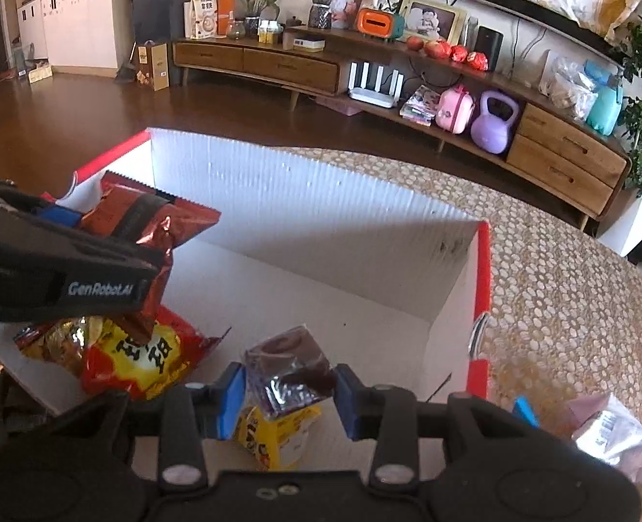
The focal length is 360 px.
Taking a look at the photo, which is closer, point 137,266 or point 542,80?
point 137,266

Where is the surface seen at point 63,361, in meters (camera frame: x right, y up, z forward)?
(-0.139, -0.053, 0.155)

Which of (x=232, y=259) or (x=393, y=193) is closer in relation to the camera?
(x=393, y=193)

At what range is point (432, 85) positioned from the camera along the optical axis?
5.187 ft

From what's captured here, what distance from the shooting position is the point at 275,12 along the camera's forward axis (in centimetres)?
179.5

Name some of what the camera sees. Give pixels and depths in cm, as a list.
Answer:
- small dark purple foil snack (288,373): 12.9 cm
- yellow packet (278,434): 16.3 cm
- gold patterned cloth (565,295): 34.5 cm
- box (346,198): 25.3 cm

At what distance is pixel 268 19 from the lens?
1.803 meters

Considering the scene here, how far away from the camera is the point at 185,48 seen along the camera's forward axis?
1.842m

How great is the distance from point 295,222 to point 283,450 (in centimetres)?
16.9

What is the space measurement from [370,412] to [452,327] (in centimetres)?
13.0

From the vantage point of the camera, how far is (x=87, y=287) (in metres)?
0.091

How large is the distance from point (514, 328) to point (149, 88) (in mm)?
2516

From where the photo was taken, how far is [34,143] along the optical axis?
1.545m

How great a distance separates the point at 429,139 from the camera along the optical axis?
68.98 inches

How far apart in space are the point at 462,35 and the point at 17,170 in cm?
233.4

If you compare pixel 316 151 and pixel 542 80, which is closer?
pixel 316 151

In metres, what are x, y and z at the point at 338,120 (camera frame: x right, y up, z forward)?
(0.103, 0.735, 1.799)

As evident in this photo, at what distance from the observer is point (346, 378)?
11.8cm
